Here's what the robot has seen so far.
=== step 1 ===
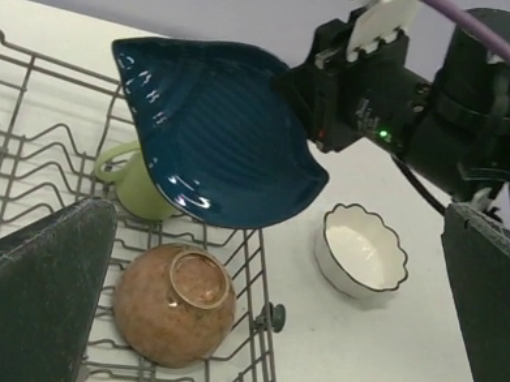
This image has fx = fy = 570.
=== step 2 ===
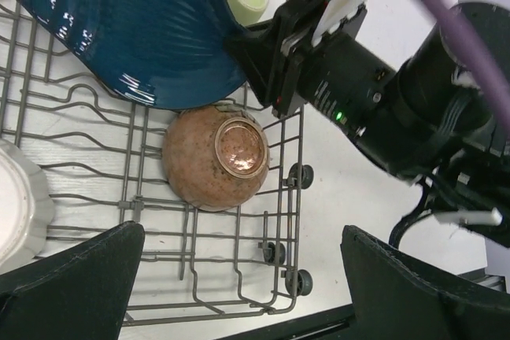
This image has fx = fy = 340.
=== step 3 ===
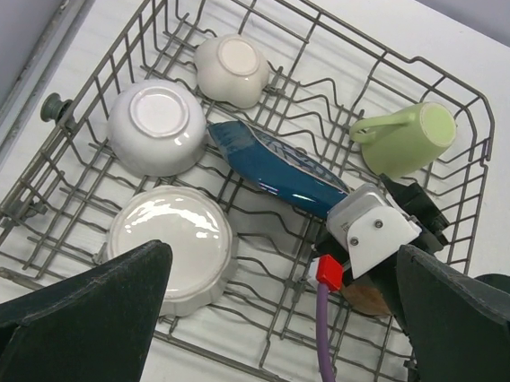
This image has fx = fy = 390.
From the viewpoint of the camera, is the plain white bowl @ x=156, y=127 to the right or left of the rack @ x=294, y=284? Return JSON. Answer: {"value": "left"}
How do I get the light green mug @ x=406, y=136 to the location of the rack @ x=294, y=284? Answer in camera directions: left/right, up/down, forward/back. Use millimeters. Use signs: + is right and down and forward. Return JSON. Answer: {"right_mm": -133, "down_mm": 176, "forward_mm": 0}
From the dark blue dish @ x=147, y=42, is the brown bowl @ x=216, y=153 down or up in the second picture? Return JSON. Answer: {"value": "down"}
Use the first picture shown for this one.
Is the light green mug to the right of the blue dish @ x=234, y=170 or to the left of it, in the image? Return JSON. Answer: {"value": "left"}
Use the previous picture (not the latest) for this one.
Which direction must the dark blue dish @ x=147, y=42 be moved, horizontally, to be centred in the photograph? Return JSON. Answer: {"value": "right"}
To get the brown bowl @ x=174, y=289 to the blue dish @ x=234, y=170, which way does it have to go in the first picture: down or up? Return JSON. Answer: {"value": "up"}
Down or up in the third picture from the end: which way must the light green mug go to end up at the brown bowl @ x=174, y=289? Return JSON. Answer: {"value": "down"}
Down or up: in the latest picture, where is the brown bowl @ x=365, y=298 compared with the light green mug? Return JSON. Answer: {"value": "down"}
